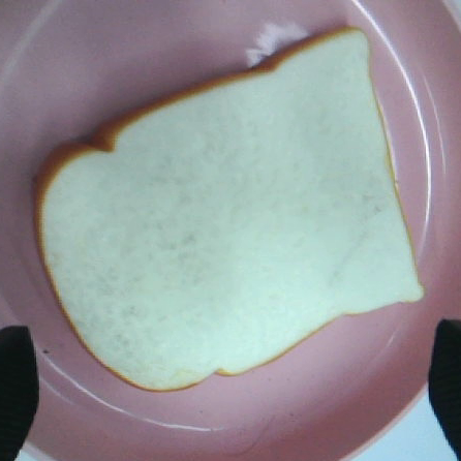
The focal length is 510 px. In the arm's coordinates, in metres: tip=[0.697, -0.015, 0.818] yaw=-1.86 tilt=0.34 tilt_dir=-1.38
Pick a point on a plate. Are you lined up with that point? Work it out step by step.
Plate: pixel (27, 74)
Spot straight below the gripper: (181, 285)
Offset right in the image ≈ -0.045 m
Offset up in the image ≈ 0.068 m
Image right, in the arm's axes = (cos(yaw), sin(yaw)) = (cos(-1.86), sin(-1.86)) = (-0.285, -0.958)
Image up, in the arm's axes = (-sin(yaw), cos(yaw)) = (0.958, -0.285)
Move = offset right · image right + offset up · image up = -0.045 · (-0.285, -0.958) + 0.068 · (0.958, -0.285) = (0.078, 0.024) m
New position = tip + move = (0.697, -0.015) + (0.078, 0.024) = (0.775, 0.009) m
Distance to move = √(0.078² + 0.024²) = 0.082 m
Lined up (within 0.02 m)? 0.082 ≥ 0.02, so no
